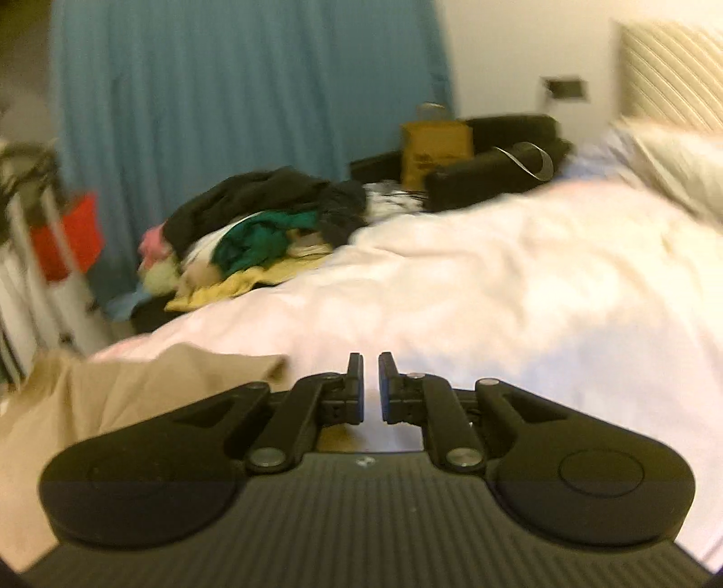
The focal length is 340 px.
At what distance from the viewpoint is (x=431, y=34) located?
134.8 cm

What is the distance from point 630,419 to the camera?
124mm

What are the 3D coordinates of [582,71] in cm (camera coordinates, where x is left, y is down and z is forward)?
(-81.9, -79.7, 88.9)

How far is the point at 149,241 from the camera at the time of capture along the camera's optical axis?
906mm

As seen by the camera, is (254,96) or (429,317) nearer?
(429,317)

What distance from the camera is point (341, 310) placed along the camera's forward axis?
0.871 feet

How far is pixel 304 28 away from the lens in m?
1.089

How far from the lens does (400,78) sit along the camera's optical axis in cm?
135.7

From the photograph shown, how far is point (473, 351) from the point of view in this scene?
0.663 feet

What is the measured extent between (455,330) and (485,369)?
0.042 meters

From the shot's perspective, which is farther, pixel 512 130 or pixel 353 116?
pixel 353 116

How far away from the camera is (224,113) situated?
3.550ft

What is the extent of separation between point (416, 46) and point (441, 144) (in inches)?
24.70

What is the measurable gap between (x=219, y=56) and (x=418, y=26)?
967 mm

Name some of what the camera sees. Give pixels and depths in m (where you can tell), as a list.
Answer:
- pillow (669, 168)
- white bedding (520, 290): 0.240 m

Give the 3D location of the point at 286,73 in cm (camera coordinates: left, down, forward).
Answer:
(32.0, -82.7, 112.7)

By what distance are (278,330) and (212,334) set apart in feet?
0.211

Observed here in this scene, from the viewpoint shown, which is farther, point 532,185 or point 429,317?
point 532,185
